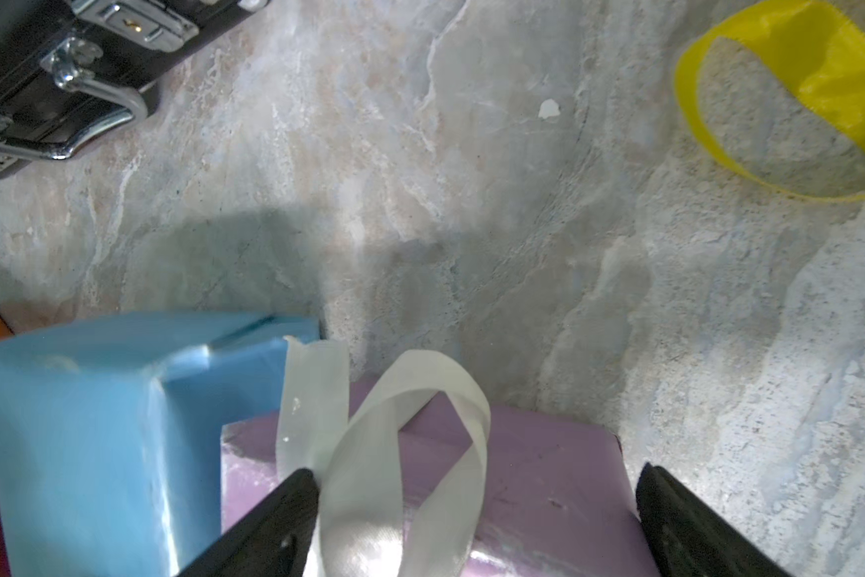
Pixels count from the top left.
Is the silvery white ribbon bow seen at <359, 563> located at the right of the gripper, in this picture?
no
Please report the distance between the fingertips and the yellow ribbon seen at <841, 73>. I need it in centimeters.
17.2 centimeters
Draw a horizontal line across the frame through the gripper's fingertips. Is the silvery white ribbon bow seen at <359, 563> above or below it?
below
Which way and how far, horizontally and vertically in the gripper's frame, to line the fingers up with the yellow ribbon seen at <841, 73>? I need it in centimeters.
12.2 centimeters to the right and 10.0 centimeters up
